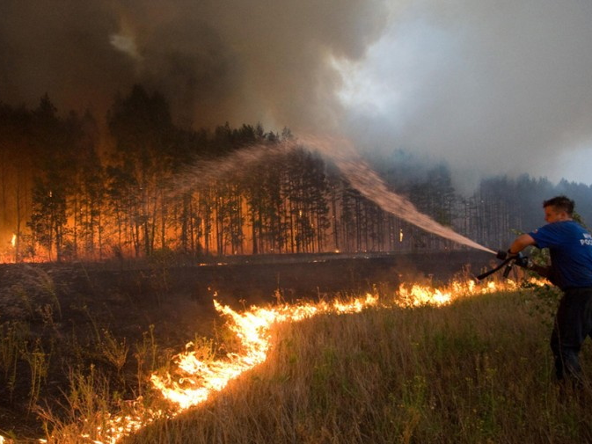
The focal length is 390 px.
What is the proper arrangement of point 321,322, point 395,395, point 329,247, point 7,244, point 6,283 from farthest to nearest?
point 329,247 → point 7,244 → point 6,283 → point 321,322 → point 395,395

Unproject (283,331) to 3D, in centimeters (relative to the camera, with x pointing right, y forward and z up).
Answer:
(-26, 869, -241)

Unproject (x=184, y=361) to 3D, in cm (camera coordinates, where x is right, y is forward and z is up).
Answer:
(-212, 763, -267)

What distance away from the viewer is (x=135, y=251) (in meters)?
37.8

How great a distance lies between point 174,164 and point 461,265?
2858 centimetres

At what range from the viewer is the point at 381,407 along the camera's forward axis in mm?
4626

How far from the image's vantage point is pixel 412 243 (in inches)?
3049

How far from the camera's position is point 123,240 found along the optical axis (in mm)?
42583

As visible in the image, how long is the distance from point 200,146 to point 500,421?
142 ft

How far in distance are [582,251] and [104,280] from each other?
13.8 meters

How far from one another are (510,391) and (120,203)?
38.5 metres

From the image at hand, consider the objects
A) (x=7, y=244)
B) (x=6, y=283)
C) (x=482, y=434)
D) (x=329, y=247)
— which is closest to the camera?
(x=482, y=434)

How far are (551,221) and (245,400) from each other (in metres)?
4.47

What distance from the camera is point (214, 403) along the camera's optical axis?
5185 mm

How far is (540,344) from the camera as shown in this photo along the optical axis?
5743mm

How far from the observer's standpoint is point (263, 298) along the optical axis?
1476 cm

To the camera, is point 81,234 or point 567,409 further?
point 81,234

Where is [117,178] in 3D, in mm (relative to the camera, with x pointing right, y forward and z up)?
(-16393, 37131, 4054)

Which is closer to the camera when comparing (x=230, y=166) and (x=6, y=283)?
(x=6, y=283)

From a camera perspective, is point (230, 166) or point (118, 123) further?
point (230, 166)

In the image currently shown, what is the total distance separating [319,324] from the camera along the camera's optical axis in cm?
902

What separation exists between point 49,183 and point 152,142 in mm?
9549

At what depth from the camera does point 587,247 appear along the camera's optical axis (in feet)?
14.2
